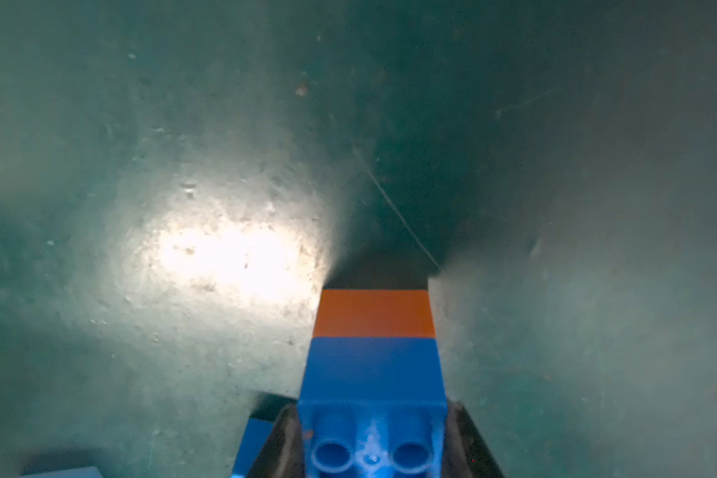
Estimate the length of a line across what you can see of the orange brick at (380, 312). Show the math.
Physical size ≈ 3.0 cm
Edge pixels: (317, 312), (431, 313)
Size in pixels = √((431 − 317)² + (313 − 312)²) = 114 px
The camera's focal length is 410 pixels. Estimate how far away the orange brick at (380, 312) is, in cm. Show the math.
Distance from the camera = focal length × physical size ÷ size in pixels = 410 × 3.0 ÷ 114 = 10.8 cm
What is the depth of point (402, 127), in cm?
10.3
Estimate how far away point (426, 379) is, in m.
0.09
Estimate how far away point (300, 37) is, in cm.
9.6
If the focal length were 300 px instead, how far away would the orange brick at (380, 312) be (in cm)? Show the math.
Distance from the camera = focal length × physical size ÷ size in pixels = 300 × 3.0 ÷ 114 = 7.9 cm
